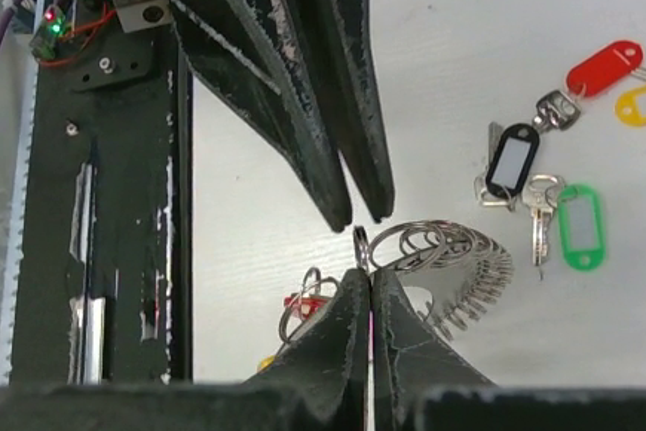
Q: In a top-bottom mirrored copy of this photo, which side shows the red tag seen at (606, 67), right or left?
A: right
Q: If x were measured rightward from the left edge, which of the red tag seen at (606, 67) and the image centre would have the higher x, the object or the centre?
A: the object
Q: Suppose the green-tagged key seen at (579, 204) moved straight down the image without any sideways drift. Would it end up in the left half of the frame?
A: no
Q: With a gradient filter shading the lower part of the frame, which of the red tag seen at (606, 67) or the green-tagged key seen at (579, 204) receives heavier shading?
A: the green-tagged key
